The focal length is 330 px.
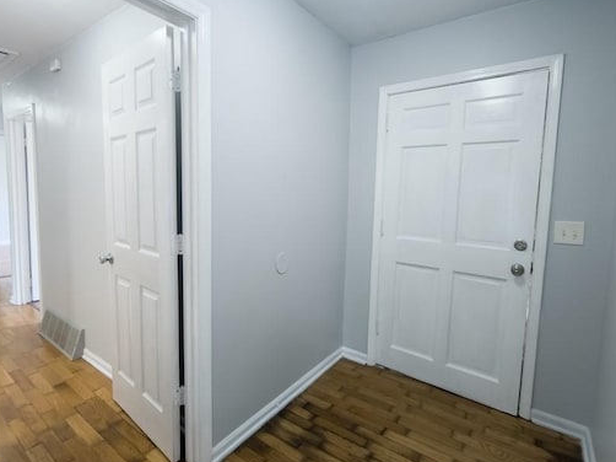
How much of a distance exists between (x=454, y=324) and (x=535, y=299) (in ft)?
1.62

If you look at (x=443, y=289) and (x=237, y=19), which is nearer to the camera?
(x=237, y=19)

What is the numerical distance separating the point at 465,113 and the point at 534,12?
0.59 meters

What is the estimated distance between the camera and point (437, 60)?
2106 millimetres

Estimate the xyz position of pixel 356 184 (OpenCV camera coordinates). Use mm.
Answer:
(362, -353, 2513)

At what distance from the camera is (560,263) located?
6.10 ft

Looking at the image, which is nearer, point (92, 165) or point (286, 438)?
point (286, 438)

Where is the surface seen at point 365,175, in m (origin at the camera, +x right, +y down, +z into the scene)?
(0.42, -0.42, 2.47)

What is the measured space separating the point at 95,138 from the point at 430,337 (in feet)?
8.66

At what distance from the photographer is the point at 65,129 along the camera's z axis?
7.89 feet

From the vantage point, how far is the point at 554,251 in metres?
1.87

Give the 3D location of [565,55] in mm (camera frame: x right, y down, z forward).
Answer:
(1346, -921, 1754)

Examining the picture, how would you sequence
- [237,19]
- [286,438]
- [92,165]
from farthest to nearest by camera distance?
[92,165] > [286,438] > [237,19]

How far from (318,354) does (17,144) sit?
3647 millimetres

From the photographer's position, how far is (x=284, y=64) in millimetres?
1810

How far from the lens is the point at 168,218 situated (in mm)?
1489

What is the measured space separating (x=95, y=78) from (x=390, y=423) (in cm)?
285

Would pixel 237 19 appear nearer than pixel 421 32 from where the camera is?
Yes

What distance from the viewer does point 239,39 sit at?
5.02 feet

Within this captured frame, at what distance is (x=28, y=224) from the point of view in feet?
11.6

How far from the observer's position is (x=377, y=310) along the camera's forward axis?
2.52 meters

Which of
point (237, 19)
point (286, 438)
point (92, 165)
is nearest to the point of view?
point (237, 19)

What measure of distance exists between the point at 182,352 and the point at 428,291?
160 cm
